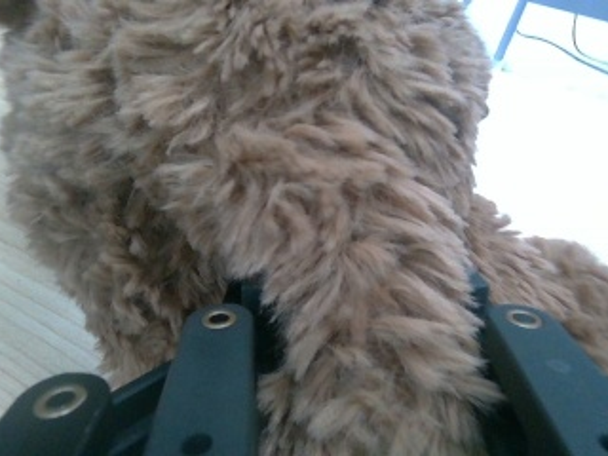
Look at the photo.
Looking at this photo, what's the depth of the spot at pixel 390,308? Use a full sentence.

From the lens, the spot at pixel 390,308 is about 0.067 m away.

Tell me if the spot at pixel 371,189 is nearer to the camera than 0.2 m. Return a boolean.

true

